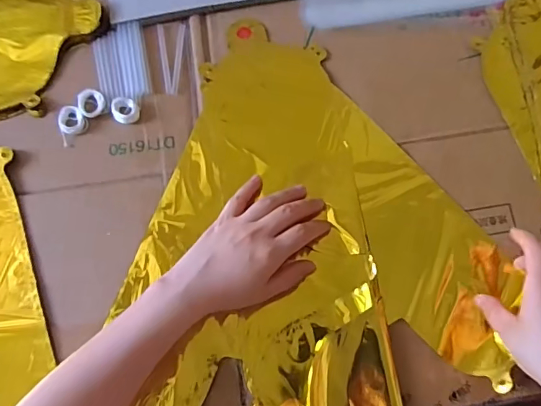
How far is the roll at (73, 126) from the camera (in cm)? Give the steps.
Edges: (69, 105), (69, 146)
Real size ~ 4.0 cm
Apparent size = 146 - 105 = 41 px
Focal length ~ 460 px
Distance = focal length * real size / apparent size = 460 * 4.0 / 41 = 44.9 cm
